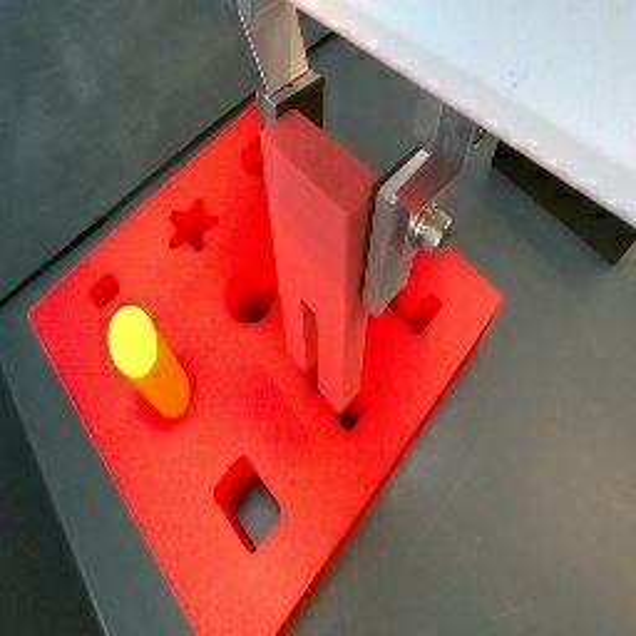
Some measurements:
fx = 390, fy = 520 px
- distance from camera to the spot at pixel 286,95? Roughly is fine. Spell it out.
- thirteen centimetres
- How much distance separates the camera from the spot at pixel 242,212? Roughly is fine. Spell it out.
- twenty-nine centimetres
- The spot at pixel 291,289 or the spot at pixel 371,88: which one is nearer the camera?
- the spot at pixel 291,289
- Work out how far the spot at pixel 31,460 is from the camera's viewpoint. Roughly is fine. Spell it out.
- twenty-seven centimetres
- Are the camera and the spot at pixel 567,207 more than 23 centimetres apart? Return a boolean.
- true
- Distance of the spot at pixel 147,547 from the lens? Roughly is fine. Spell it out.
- twenty-five centimetres
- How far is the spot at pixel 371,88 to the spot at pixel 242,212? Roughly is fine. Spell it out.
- twenty centimetres
